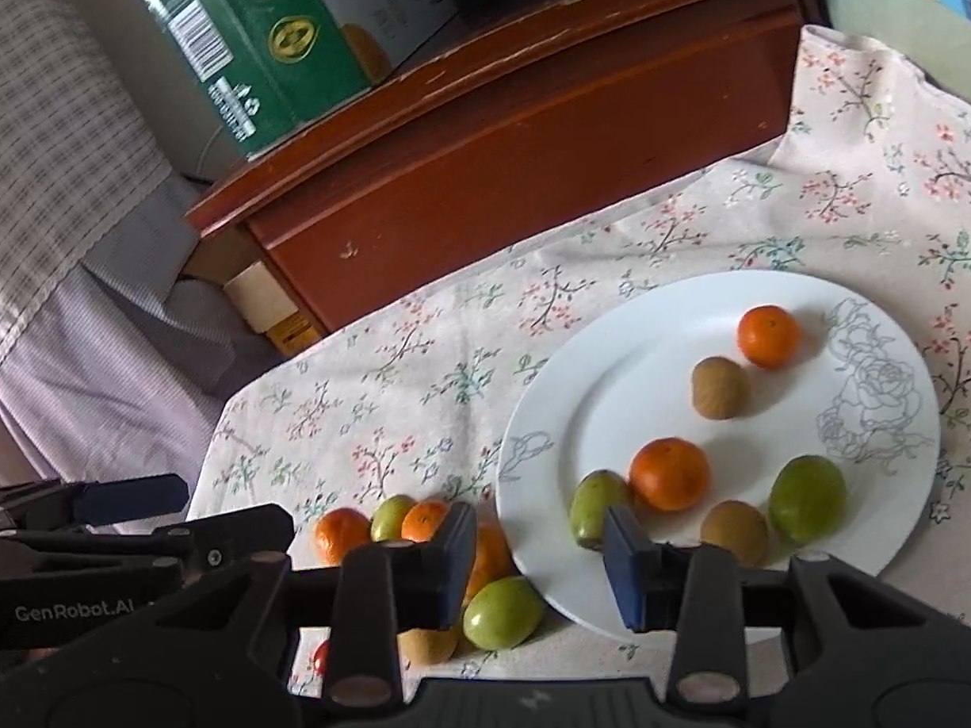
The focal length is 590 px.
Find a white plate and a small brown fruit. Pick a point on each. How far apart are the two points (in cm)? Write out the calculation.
White plate: pixel (856, 398), depth: about 23.2 cm
Small brown fruit: pixel (720, 384), depth: about 24.9 cm
Difference in the image plane: about 6.1 cm
Depth difference = 24.9 - 23.2 = 1.7 cm
Straight-line distance = sqrt(difference in the image plane^2 + depth difference^2) = sqrt(6.1^2 + 1.7^2) = 6.3 cm
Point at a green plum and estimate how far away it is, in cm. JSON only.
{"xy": [508, 609], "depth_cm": 22.2}
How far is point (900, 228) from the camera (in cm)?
28.6
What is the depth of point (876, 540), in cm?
18.1
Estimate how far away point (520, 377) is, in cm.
34.8
